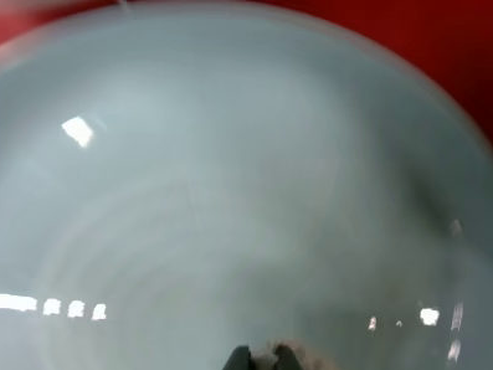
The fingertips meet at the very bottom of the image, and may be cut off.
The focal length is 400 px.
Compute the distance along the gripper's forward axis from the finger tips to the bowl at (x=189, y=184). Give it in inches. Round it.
1in
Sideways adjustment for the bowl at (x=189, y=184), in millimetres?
Left by 19mm
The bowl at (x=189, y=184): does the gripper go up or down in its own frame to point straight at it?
Up
